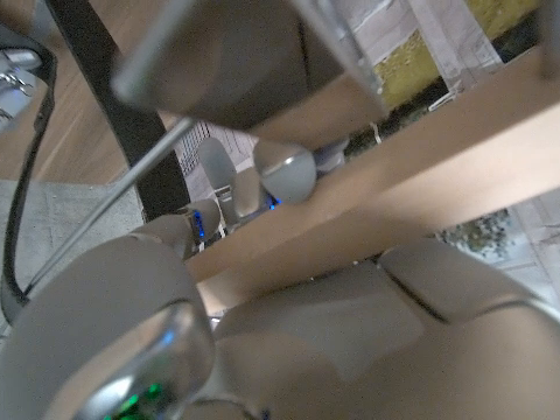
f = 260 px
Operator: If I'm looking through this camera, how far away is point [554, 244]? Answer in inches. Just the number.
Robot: 8.9
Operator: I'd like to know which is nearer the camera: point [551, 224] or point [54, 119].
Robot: point [551, 224]
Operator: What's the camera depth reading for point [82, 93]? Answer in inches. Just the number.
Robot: 16.7
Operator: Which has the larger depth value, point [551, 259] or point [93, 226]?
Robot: point [93, 226]
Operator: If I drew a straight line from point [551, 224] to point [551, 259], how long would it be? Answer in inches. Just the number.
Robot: 1.0
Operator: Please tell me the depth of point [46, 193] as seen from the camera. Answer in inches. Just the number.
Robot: 24.9
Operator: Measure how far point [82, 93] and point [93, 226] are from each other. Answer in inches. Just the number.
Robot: 15.9
